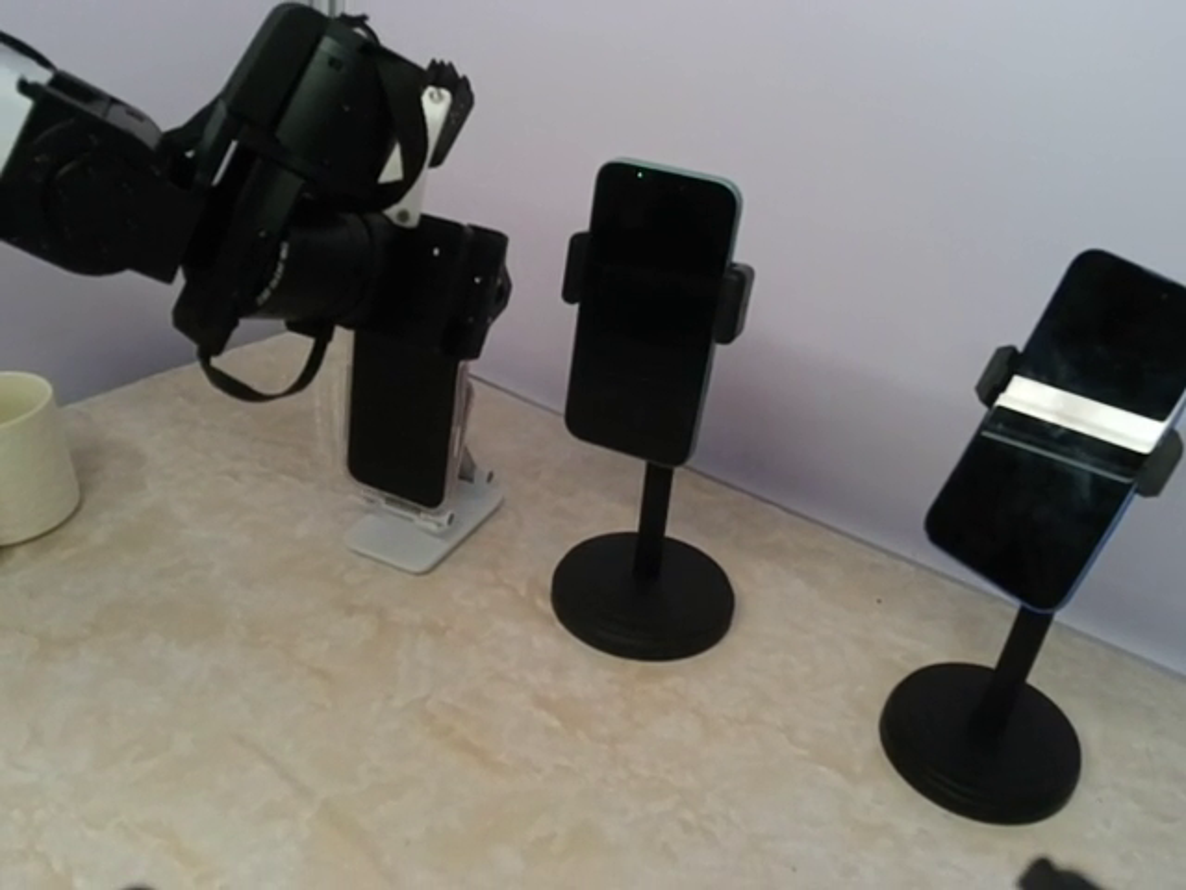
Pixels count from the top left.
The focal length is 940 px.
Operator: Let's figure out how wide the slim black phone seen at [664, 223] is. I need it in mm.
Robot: 67
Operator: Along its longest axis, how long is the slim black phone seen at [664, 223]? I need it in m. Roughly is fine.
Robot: 0.14
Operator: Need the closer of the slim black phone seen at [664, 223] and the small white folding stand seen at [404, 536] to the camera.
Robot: slim black phone
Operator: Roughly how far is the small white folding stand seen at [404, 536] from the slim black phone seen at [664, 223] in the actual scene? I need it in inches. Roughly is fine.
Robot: 11
